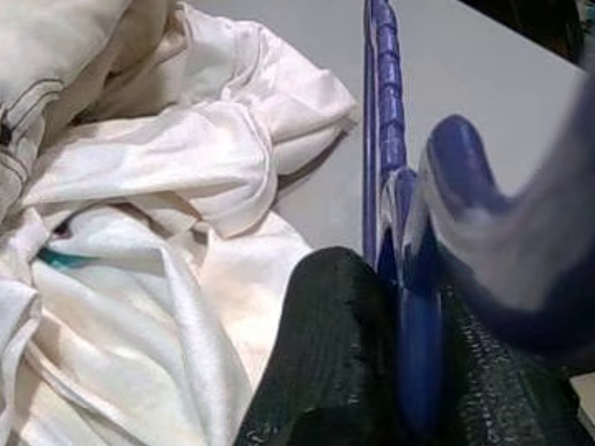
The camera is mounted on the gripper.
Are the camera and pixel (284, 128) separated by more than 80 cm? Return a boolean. False
